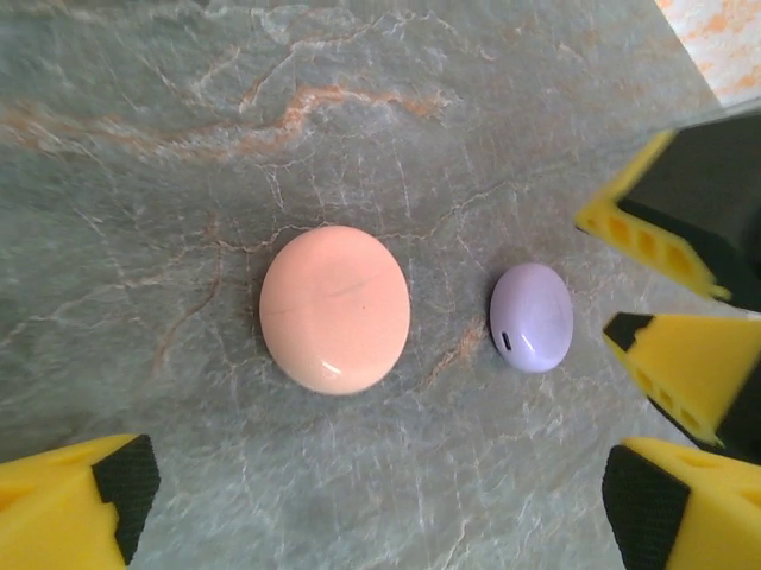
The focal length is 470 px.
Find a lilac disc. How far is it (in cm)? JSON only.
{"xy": [532, 314], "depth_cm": 19.7}
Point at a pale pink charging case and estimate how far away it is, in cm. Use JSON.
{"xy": [334, 302], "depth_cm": 12.7}
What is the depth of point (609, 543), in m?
0.267
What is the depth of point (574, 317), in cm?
26.5
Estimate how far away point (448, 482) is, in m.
0.181
